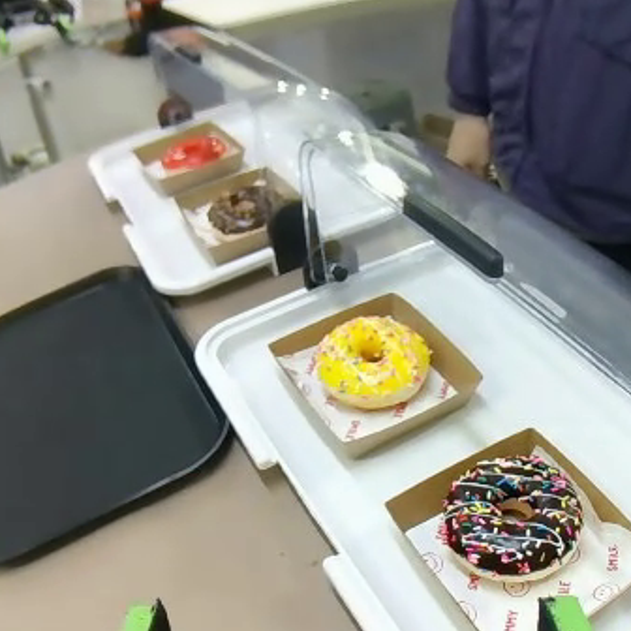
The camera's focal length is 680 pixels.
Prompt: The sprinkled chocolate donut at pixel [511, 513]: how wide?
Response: 0.090 m.

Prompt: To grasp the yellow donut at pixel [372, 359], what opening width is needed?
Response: 0.090 m.

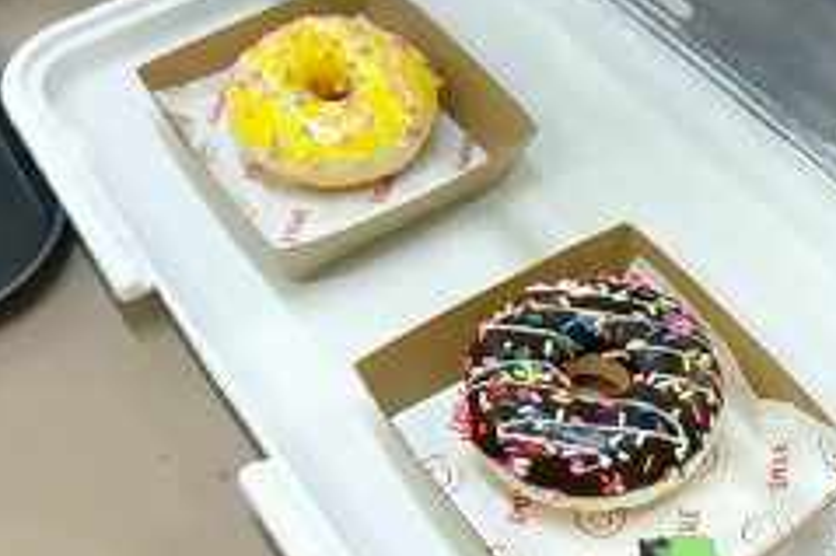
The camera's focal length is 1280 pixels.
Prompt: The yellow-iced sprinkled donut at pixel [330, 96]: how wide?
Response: 0.088 m.

